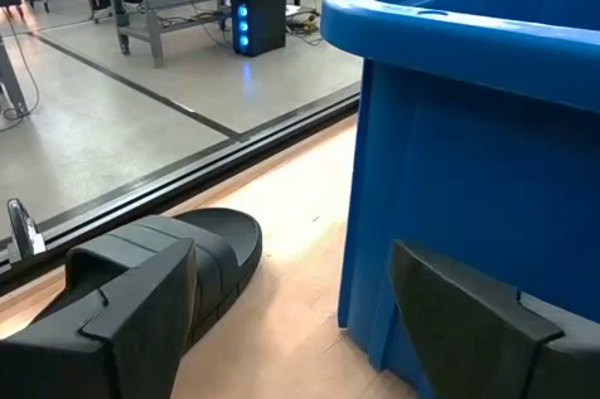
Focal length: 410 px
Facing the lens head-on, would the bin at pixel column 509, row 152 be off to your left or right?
Left
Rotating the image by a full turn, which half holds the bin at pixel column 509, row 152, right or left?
Right
